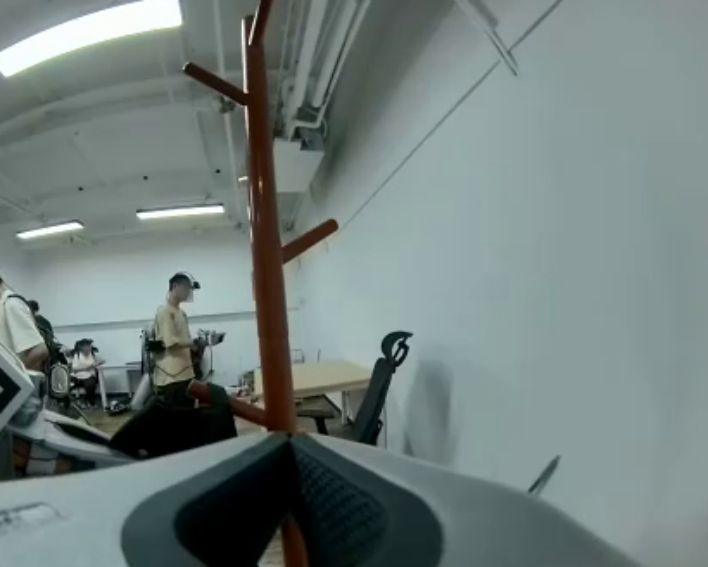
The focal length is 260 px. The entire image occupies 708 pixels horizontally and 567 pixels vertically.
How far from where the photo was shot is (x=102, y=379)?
267.0 cm

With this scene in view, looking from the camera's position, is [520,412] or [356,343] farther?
[356,343]

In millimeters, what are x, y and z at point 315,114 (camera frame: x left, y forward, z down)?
(254, 1891, -1348)

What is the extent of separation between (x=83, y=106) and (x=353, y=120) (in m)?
2.661

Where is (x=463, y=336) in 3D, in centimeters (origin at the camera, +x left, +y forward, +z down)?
(-53.6, 125.3, 24.6)

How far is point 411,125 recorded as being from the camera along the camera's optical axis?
58.77 inches

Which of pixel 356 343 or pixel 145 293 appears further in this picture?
pixel 145 293

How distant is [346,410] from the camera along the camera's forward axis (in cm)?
267.7

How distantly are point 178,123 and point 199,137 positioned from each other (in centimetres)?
29.4

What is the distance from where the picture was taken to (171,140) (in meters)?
2.344

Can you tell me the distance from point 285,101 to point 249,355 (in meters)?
3.773

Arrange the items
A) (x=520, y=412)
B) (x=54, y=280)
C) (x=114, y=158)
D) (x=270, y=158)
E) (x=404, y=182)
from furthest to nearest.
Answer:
(x=54, y=280) → (x=114, y=158) → (x=404, y=182) → (x=520, y=412) → (x=270, y=158)

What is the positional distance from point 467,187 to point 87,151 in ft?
12.441

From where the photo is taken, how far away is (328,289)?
10.325ft

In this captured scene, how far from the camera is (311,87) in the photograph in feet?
5.300

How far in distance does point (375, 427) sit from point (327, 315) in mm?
2212

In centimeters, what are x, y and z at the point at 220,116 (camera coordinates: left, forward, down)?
(132.8, 228.9, -182.4)

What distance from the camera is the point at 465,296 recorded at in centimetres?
124.7

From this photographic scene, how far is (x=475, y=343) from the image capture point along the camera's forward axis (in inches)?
46.48

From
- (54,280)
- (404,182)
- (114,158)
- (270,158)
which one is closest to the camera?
(270,158)

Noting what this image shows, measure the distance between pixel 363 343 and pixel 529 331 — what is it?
1.546 metres

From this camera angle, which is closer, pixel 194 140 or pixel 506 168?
pixel 506 168

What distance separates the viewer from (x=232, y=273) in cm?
417.7
